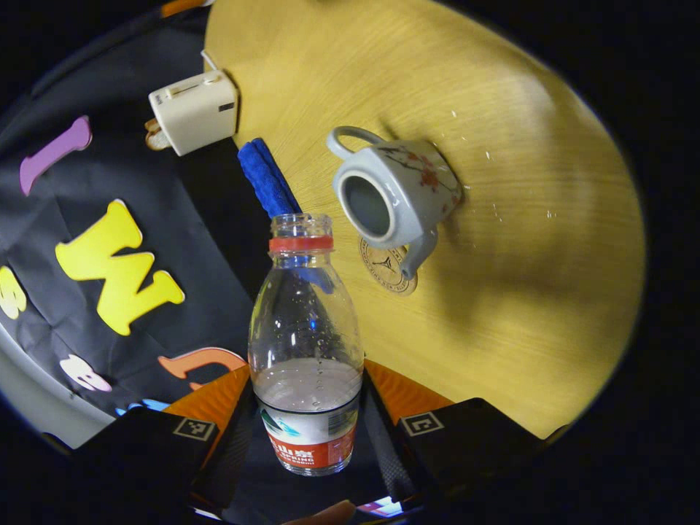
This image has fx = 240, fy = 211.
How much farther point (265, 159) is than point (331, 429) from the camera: 0.272 meters.
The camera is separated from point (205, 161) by 0.437 meters.
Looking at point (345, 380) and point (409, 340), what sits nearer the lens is point (345, 380).
